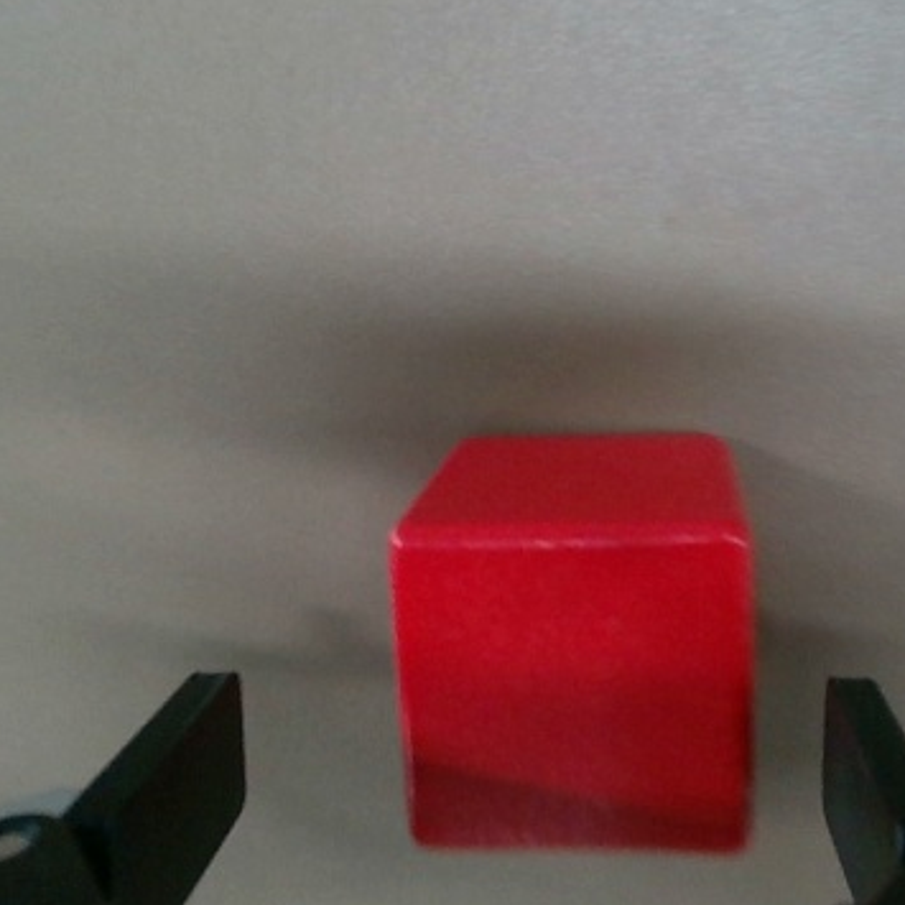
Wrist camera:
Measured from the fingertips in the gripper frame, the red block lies 7 millimetres to the right, 33 millimetres up and 30 millimetres back.
